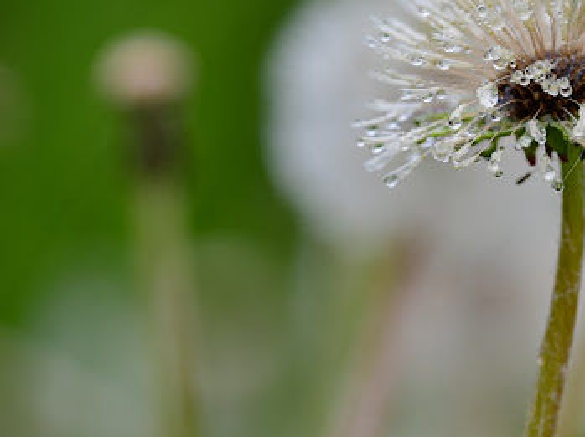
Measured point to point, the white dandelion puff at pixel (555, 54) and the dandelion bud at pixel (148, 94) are 5.1 inches apart.
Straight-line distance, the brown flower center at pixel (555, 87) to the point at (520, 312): 8.8 inches.
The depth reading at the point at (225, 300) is 22.9 inches.
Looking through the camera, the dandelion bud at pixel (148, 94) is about 15.5 inches away.
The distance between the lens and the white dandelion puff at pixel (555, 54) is 10.9 inches.
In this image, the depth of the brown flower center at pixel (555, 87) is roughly 10.8 inches.
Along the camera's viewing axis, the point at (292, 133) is 17.8 inches out.
